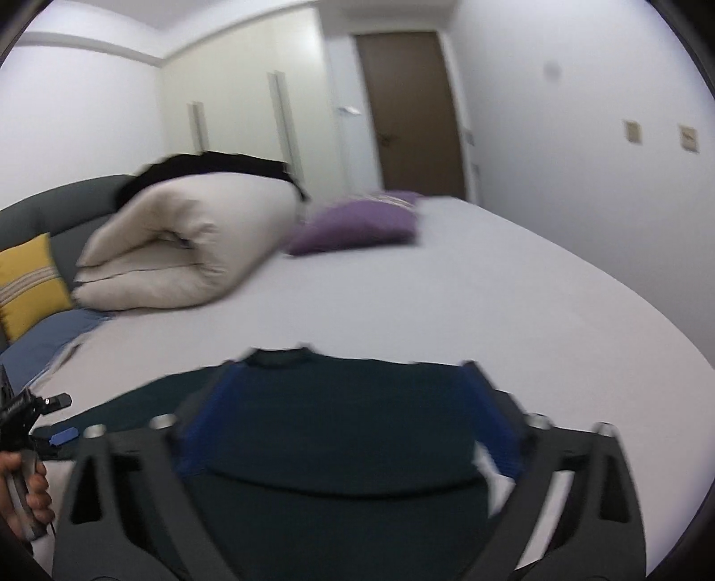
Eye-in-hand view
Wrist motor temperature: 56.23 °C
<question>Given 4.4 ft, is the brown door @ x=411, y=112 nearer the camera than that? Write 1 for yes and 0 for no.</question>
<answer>0</answer>
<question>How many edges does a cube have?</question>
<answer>A cube has 12 edges.</answer>
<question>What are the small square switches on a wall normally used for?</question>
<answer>They are normally used to turn lights or other electrical devices on and off.</answer>
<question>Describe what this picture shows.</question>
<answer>A dark green long-sleeved garment is spread on a pale bed in front of two gripper jaws, with bedding, cushions, cabinets and a door further back.</answer>
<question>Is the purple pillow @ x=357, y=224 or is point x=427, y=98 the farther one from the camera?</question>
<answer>point x=427, y=98</answer>
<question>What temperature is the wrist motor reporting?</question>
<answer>The wrist motor is reporting 56.23 °C.</answer>
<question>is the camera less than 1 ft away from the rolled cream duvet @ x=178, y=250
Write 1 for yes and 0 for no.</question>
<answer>0</answer>
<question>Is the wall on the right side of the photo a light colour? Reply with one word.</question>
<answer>Yes</answer>
